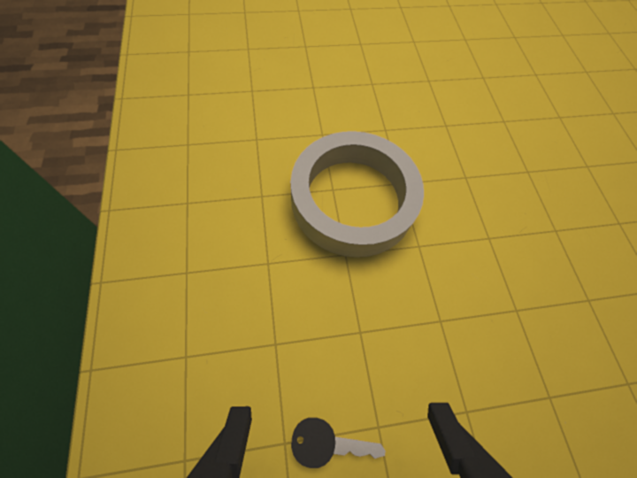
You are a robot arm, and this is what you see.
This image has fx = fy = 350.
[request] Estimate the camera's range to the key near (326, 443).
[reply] 0.215 m
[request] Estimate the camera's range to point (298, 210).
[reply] 0.259 m
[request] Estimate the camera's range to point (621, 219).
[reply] 0.302 m
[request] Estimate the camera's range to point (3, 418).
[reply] 0.541 m
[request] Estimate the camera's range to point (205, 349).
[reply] 0.237 m
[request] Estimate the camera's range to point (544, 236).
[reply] 0.290 m
